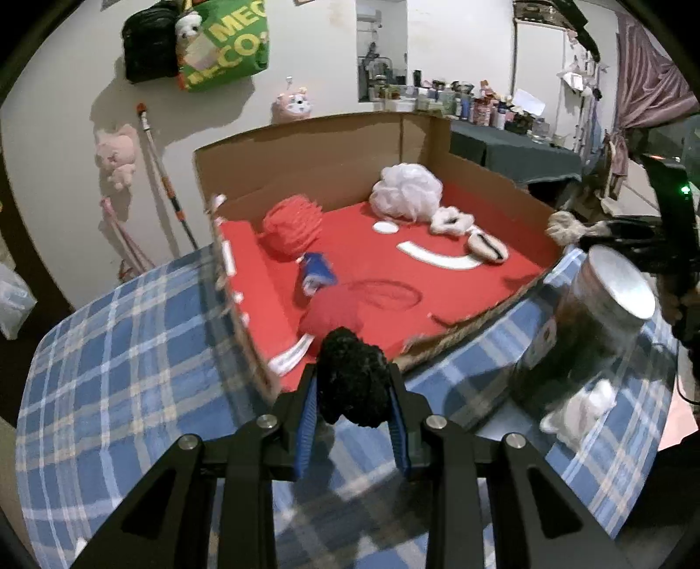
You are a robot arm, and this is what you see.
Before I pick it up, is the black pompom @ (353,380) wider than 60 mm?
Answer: No
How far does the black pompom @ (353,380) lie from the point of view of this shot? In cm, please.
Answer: 9.7 cm
